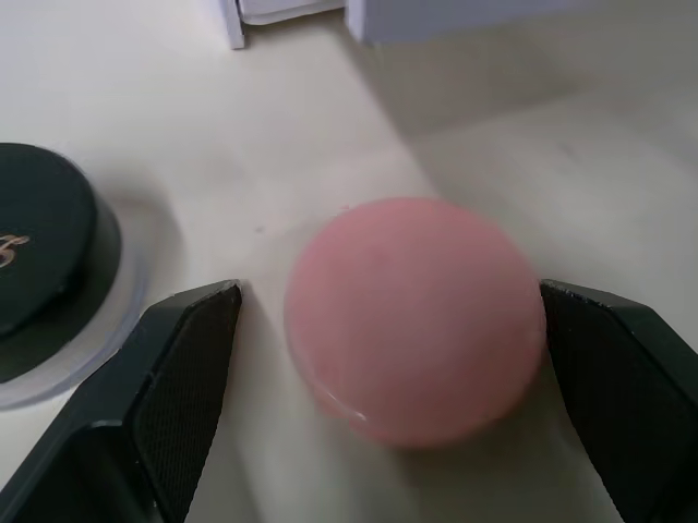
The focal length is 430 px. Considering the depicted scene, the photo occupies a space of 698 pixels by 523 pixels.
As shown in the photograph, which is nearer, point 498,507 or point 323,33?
point 498,507

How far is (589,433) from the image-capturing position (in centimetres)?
7.7

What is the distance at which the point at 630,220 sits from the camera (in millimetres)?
112

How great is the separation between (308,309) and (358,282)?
0.43 inches

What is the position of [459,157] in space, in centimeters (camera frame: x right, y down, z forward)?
(3.3, -3.0, 12.6)

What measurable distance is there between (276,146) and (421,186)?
0.04 meters

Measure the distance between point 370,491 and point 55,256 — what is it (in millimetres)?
72

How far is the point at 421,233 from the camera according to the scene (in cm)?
8.8

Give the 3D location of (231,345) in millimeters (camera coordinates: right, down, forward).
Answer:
(-25, 19, 94)

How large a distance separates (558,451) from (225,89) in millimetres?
135

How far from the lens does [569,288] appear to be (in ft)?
0.28

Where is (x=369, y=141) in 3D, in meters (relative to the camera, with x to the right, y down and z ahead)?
(0.007, -0.035, 0.129)

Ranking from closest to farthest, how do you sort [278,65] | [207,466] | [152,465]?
[152,465], [207,466], [278,65]

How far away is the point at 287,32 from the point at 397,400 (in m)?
0.14

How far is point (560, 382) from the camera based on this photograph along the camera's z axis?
0.09 m

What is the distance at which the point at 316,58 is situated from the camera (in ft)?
0.49

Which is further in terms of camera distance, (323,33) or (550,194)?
(323,33)

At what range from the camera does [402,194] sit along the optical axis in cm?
11.8

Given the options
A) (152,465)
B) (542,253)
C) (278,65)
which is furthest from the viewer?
(278,65)

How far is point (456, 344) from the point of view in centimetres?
7.6

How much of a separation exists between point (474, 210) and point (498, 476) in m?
0.07

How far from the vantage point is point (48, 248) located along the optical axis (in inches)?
3.05
